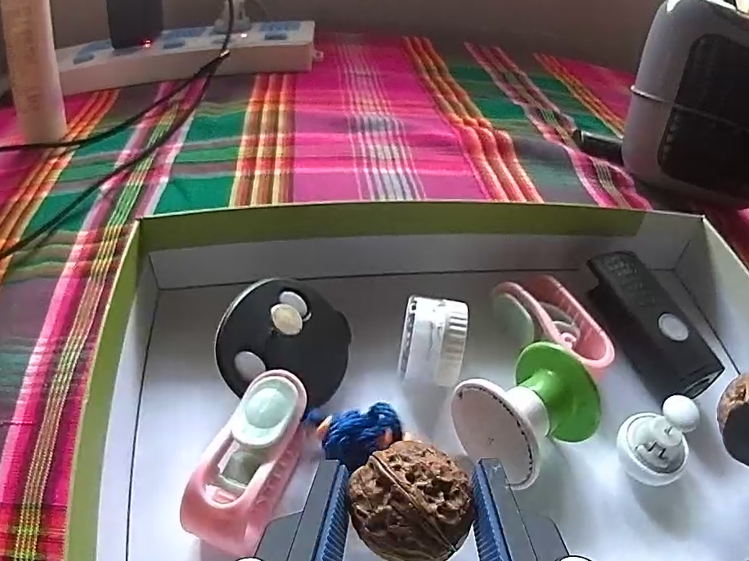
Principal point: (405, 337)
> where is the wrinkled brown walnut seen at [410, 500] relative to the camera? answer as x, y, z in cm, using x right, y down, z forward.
0.0, 3.3, 10.5
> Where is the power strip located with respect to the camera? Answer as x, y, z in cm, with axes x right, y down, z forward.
-10.4, -22.4, 32.0
